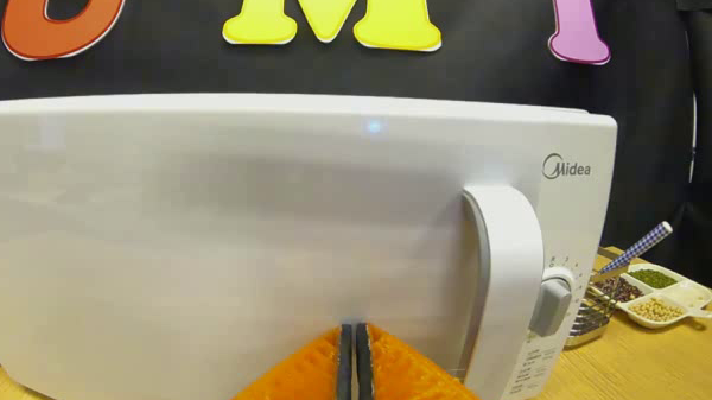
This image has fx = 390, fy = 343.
Q: distance camera the control dial at <554, 300>
A: Looks like 16.0 centimetres.
Q: The control dial at <554, 300> and the closed microwave door at <204, 249>: distance?
A: Best guess: 15.8 centimetres.
Q: distance camera the closed microwave door at <204, 249>
A: 13.5 centimetres or so.
Q: what's the gap in depth from the spot at <127, 251> to the spot at <204, 57>
A: That's about 35.3 centimetres.
Q: What's the distance to the vertical door handle at <507, 285> from the camera position?
A: I'd say 12.6 centimetres.
